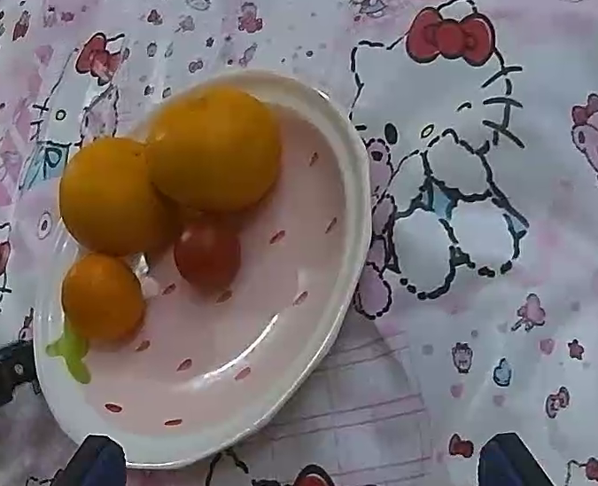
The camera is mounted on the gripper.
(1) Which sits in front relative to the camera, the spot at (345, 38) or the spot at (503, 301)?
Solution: the spot at (503, 301)
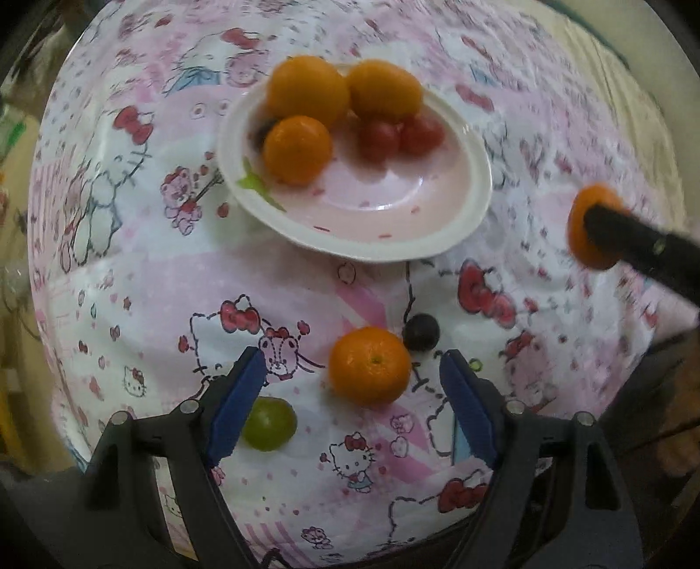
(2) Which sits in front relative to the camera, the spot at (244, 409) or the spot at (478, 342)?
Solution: the spot at (244, 409)
